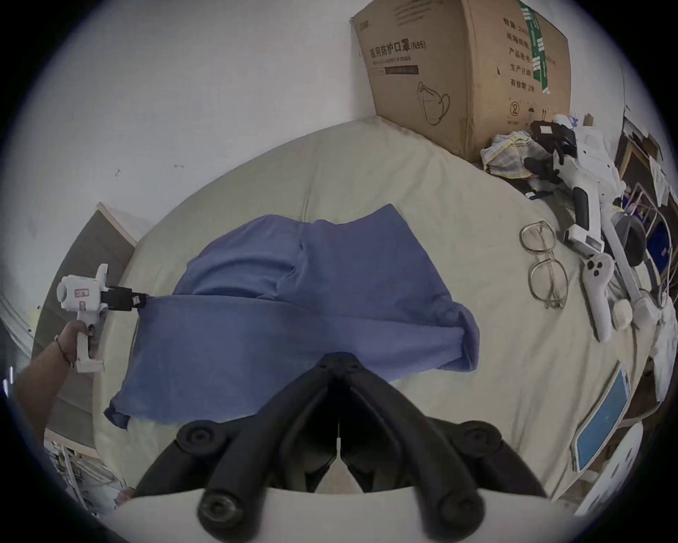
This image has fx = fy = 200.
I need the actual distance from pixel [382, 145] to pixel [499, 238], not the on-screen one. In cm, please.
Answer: It's about 40.1cm.
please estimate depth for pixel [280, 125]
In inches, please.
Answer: The camera is 26.6in from pixel [280, 125].
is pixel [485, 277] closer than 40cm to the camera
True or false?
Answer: true
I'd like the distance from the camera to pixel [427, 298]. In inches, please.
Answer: I'd say 8.0in.
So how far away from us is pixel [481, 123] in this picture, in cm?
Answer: Pixel [481, 123] sits about 27.7cm away.
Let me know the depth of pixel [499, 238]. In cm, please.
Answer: Around 22.6cm.
